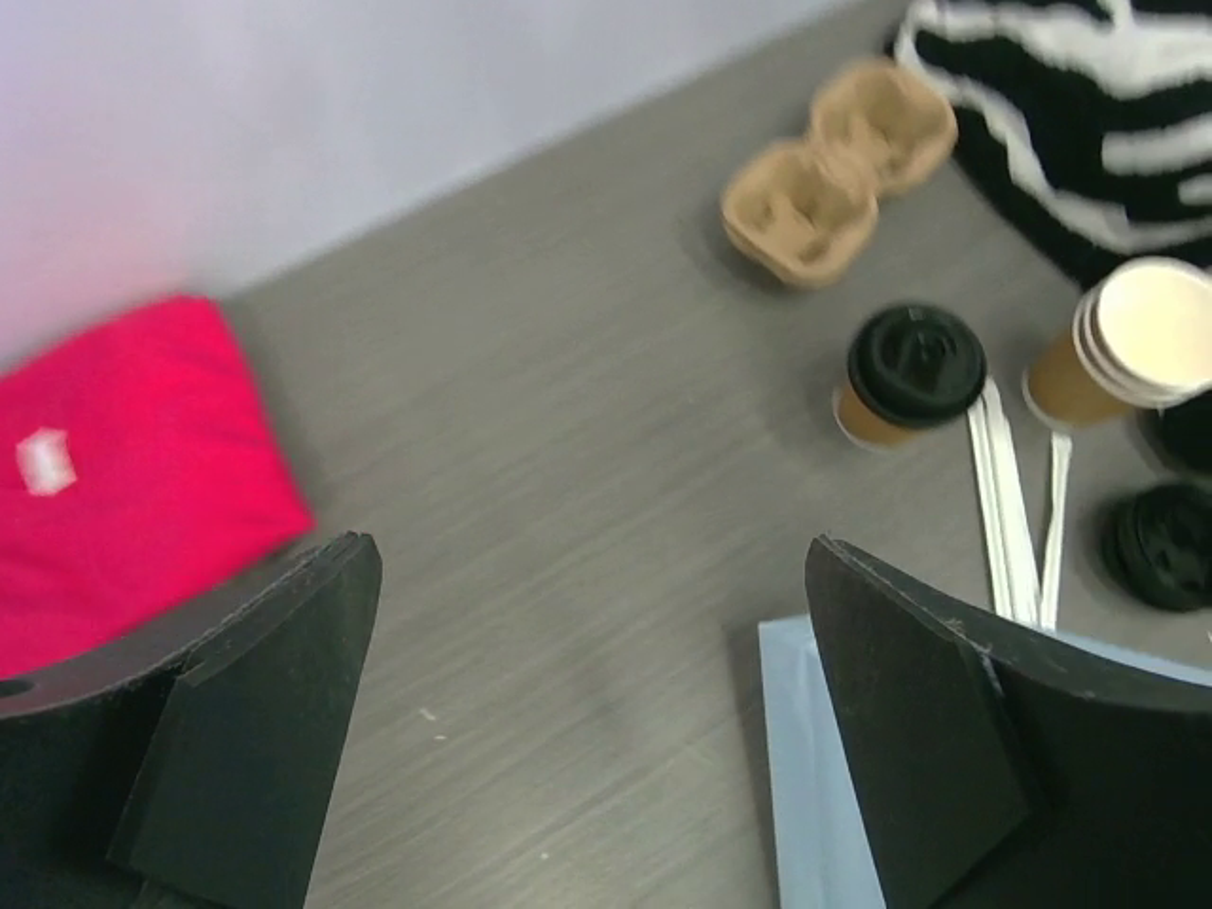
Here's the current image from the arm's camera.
What's the brown pulp cup carrier @ (802,209)'s width, in centimeters? Roughly is fine.
Roughly 11 centimetres
What distance is the brown pulp cup carrier @ (802,209) from the camera at, in centimeters? Roughly is fine.
Roughly 60 centimetres
